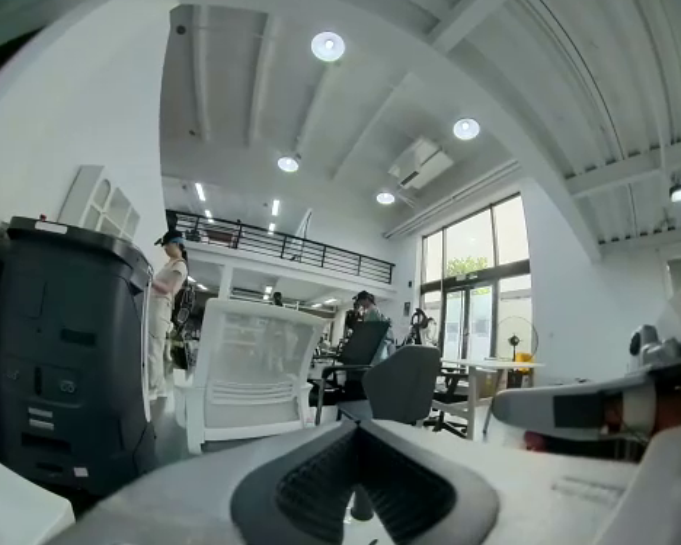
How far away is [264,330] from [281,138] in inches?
238.17

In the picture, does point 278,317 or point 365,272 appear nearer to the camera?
point 278,317

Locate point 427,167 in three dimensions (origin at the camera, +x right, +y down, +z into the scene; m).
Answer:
(1.915, -2.419, 4.647)

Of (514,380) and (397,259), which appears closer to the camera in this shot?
(514,380)

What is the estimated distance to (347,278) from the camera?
600.7 centimetres

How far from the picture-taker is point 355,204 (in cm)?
660.4

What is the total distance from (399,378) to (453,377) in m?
0.79

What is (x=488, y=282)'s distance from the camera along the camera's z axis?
410.7 centimetres

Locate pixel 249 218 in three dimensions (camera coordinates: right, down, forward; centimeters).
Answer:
(-274.7, -168.2, 647.1)

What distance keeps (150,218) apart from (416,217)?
5.61 metres

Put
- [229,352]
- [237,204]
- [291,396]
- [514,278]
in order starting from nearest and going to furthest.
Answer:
[229,352]
[291,396]
[514,278]
[237,204]

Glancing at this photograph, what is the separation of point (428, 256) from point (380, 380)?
5637 mm

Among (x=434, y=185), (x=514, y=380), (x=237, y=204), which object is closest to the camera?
(x=514, y=380)

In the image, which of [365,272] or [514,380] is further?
[365,272]

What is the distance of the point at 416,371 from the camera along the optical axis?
89.0cm

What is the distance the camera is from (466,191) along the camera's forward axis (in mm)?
4515

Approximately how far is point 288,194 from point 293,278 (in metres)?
2.40

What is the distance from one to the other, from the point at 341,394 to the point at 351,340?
1.844 ft

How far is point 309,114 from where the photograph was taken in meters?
4.52

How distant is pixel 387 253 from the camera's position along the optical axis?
6823 mm

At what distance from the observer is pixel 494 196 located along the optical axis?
423.3cm

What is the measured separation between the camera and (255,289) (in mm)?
6192

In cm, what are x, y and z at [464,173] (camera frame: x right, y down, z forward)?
(281.3, -236.6, 454.8)
